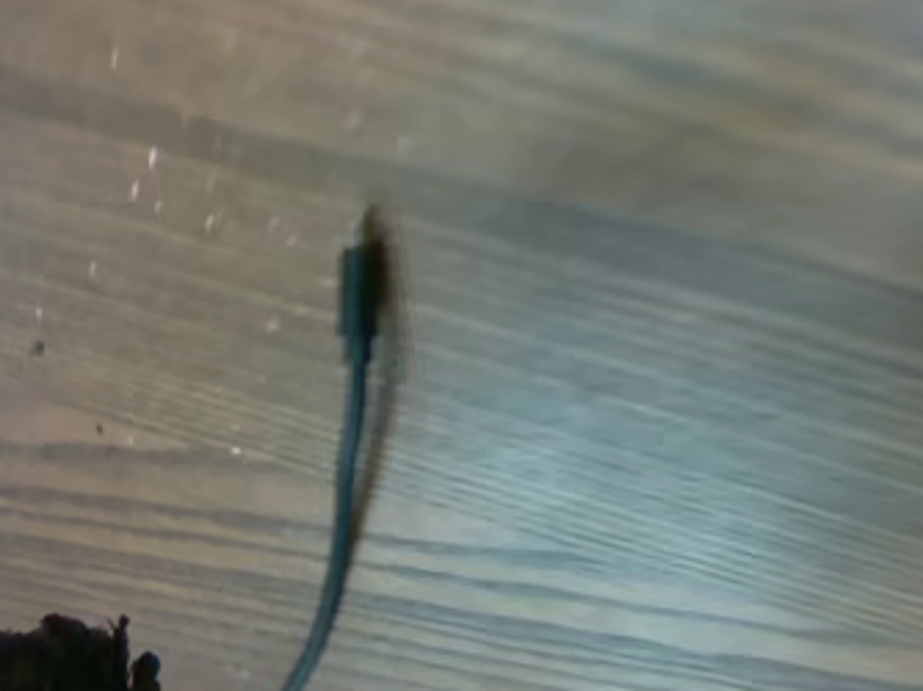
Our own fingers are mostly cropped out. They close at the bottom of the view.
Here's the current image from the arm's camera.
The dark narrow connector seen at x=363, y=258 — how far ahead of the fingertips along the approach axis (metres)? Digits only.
0.125
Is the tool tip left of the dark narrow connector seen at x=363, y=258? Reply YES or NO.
NO
